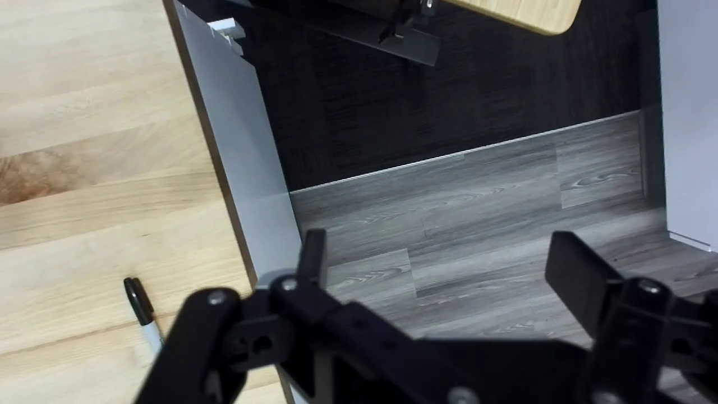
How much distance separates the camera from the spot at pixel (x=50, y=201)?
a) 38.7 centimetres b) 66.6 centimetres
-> a)
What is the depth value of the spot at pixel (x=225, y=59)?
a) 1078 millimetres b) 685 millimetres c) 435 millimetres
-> b)
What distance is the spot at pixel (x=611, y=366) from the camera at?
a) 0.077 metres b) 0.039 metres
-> a)
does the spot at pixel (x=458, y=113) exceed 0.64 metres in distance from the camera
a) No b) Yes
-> b)
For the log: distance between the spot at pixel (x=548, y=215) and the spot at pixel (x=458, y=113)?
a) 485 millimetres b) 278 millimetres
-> a)
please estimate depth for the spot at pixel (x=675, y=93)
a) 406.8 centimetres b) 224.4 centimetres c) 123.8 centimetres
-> c)
